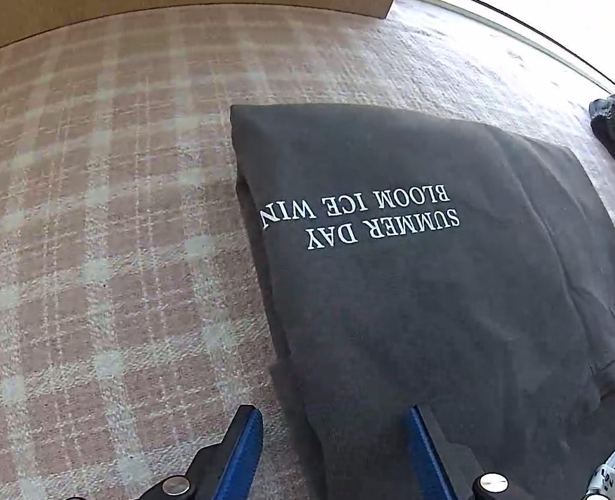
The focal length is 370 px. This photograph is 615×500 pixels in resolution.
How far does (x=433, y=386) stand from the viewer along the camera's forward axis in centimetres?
12.7

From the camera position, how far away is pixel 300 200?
0.15 m

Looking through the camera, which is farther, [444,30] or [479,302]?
[444,30]

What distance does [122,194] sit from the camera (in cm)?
15.5

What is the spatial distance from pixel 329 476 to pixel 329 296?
0.215 ft

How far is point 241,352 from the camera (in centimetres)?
13.6

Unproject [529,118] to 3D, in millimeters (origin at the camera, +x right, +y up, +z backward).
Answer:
(230, 152, -325)

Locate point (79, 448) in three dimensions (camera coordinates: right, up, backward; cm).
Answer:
(-8.6, -6.7, -10.2)

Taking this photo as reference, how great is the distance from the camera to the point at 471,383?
0.429ft

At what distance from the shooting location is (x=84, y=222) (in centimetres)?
14.4

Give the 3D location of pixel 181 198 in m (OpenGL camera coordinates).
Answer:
(-0.058, 0.025, -0.162)

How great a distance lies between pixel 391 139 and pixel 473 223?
2.30 inches

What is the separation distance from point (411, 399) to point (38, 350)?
0.15 m

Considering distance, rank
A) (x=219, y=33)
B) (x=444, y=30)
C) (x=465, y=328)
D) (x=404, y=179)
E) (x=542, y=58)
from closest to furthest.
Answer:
(x=465, y=328) → (x=404, y=179) → (x=219, y=33) → (x=444, y=30) → (x=542, y=58)

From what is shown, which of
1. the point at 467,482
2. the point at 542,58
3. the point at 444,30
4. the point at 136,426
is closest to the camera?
the point at 467,482

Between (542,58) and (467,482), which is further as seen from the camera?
(542,58)

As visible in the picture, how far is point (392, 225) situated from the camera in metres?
0.15

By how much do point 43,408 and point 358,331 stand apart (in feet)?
0.41

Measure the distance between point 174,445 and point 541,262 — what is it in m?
0.19

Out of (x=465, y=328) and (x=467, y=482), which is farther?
(x=465, y=328)

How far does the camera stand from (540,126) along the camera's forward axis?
1.068 feet

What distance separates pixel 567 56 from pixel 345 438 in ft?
2.75

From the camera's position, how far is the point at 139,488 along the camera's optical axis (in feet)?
0.33
